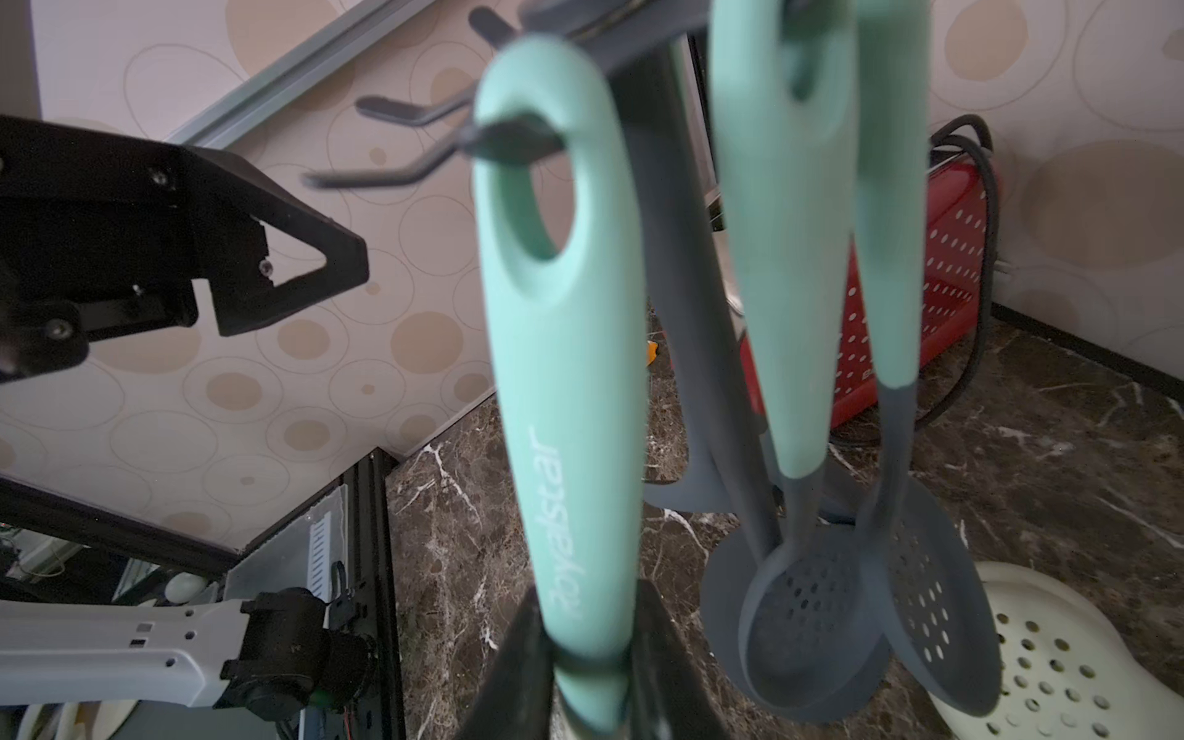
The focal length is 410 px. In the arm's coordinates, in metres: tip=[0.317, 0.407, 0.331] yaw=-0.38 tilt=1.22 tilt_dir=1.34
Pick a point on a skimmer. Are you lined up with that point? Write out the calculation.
Skimmer: pixel (563, 385)
Where the gripper would land if it went straight down: (592, 603)
Gap right in the picture ≈ 0.020 m (as if seen from straight overhead; perspective puts the point's pixel left of the landing spot)
Gap up in the picture ≈ 0.008 m
Picture right, in the arm's axes = (cos(yaw), sin(yaw)) = (cos(-0.38), sin(-0.38)) = (0.929, -0.371)
Picture up, in the arm's axes = (-sin(yaw), cos(yaw)) = (0.371, 0.929)
Move = gap right × picture right + gap up × picture up = 0.020 × (0.929, -0.371) + 0.008 × (0.371, 0.929) = (0.022, 0.000) m
New position = tip + move = (0.317, 0.407) + (0.022, 0.000) = (0.339, 0.407) m
Length of the move = √(0.022² + 0.000²) = 0.022 m
Lined up (within 0.02 m)? 0.022 ≥ 0.02, so no
